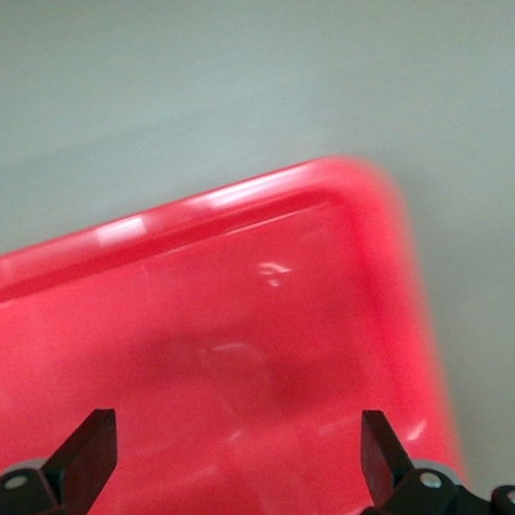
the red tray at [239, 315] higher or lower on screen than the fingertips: Higher.
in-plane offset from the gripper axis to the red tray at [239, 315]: Left by 0.5 centimetres, up by 2.5 centimetres.
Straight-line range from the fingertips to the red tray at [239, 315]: 8.0 centimetres.
